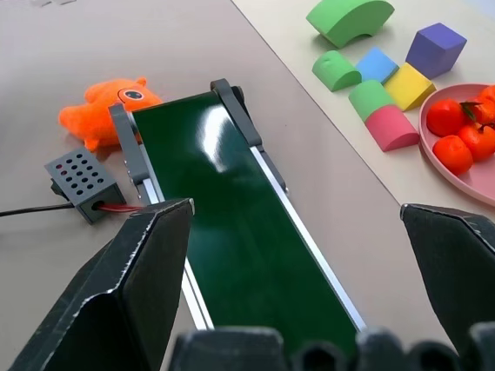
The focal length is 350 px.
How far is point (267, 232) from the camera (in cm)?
24.5
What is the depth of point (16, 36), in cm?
46.2
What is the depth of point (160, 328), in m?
0.073
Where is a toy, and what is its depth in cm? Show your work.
Pixel: (438, 45)
Edge pixels: (414, 38), (454, 63)
Size in the image = √((454 - 414)² + (63 - 38)²) = 47 px
Real size ≈ 6.4 cm
Distance from the camera = focal length × real size / size in the image = 350 × 6.4 / 47 = 47.7 cm
